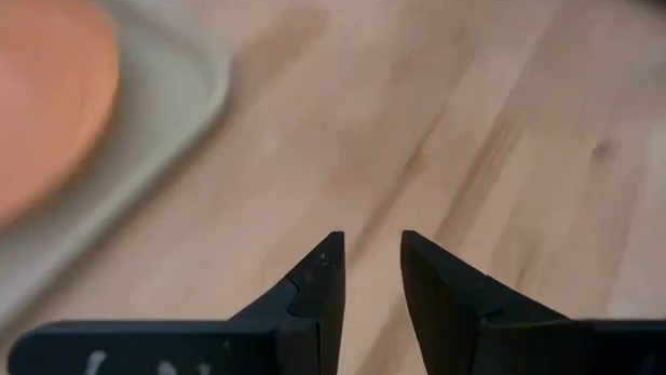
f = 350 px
| greater camera distance (pixel (484, 135), pixel (572, 279)) | pixel (484, 135) |
| greater camera distance (pixel (128, 128), pixel (392, 90)) | pixel (392, 90) |
| spatial distance pixel (103, 54) to pixel (324, 225) | 24.9 centimetres |
| pixel (103, 54) depth | 31.3 centimetres |
| true distance pixel (484, 135) to pixel (128, 128) | 33.9 centimetres |
| pixel (648, 298) z distance from camera | 29.9 centimetres |
| depth at pixel (324, 225) | 29.6 centimetres |
